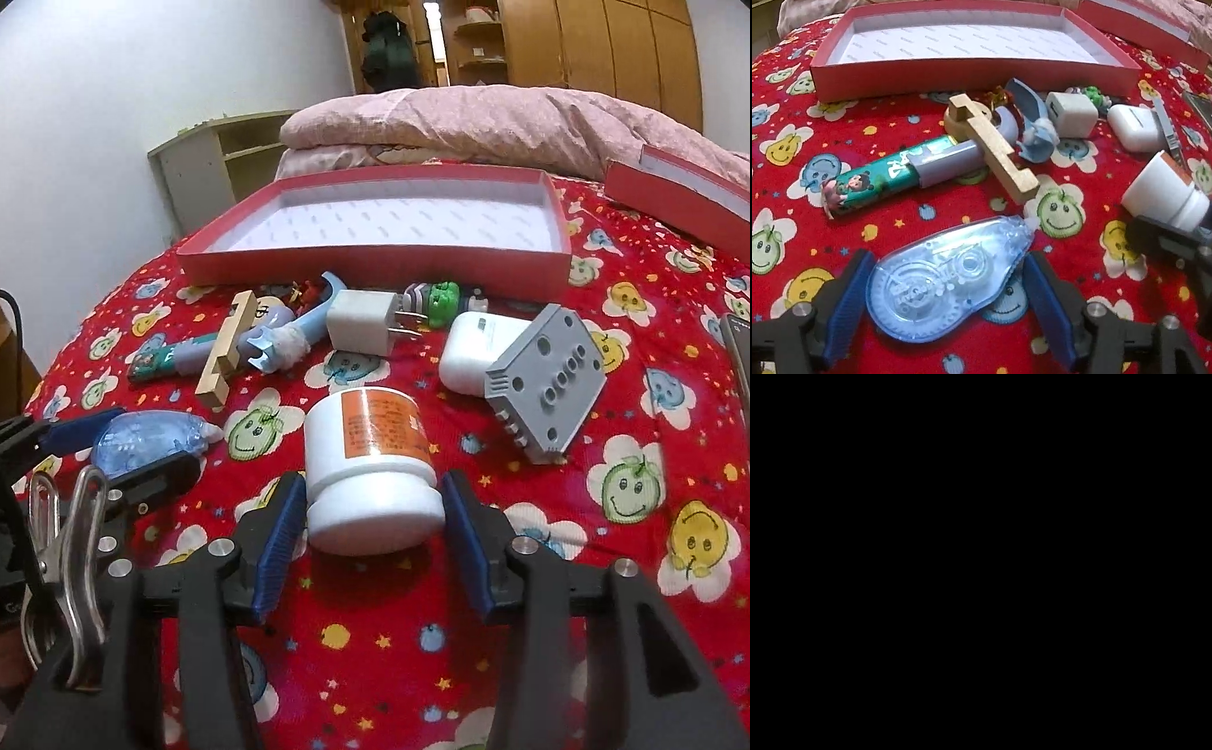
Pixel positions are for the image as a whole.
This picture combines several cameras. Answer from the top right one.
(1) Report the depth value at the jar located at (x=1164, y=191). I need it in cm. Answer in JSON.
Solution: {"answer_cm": 11.9}
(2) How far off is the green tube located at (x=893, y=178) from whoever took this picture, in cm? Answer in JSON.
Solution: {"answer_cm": 13.3}
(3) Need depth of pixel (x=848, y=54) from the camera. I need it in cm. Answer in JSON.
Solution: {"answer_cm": 23.0}
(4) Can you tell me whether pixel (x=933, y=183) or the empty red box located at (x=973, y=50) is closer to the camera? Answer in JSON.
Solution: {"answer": "pixel (x=933, y=183)"}
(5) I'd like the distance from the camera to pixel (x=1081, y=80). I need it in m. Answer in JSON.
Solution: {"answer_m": 0.205}
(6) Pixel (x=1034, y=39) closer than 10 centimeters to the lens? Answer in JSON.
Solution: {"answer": false}
